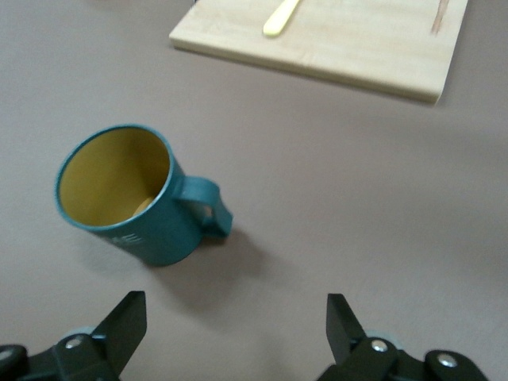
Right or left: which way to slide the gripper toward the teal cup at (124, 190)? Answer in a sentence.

Relative to the end effector, the teal cup at (124, 190) falls on the left.

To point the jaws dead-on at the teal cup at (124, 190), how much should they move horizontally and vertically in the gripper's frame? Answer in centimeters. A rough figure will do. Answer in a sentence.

To center the teal cup at (124, 190) on the tool axis, the gripper moves 10 centimeters left and 6 centimeters up.

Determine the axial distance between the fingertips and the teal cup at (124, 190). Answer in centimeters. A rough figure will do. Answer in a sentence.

The fingertips would draw even with the teal cup at (124, 190) after a forward move of 10 centimeters.

